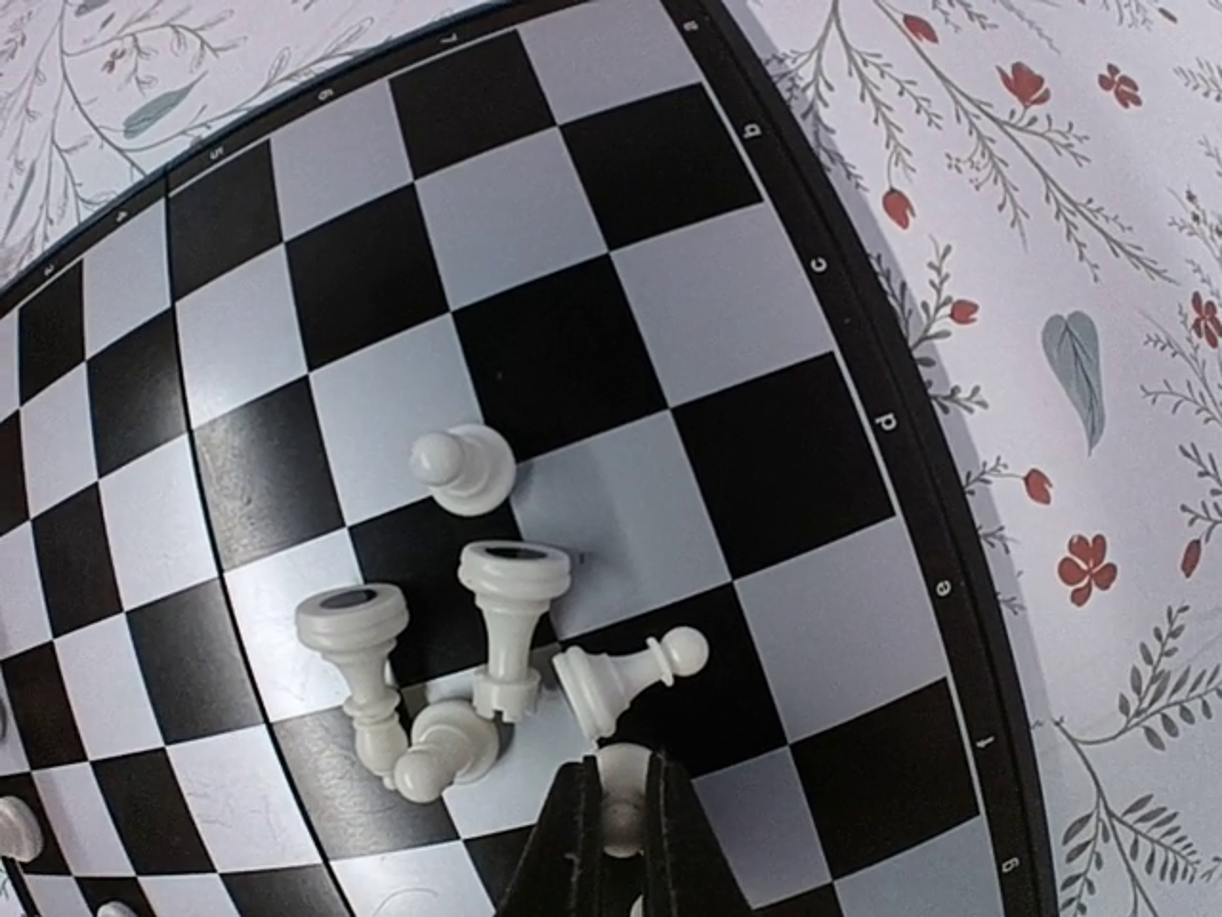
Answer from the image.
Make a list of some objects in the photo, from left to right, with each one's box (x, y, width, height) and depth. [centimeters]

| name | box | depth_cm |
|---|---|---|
| black and white chessboard | [0, 0, 1043, 917] | 11.7 |
| white chess rook | [296, 585, 113, 204] | 9.4 |

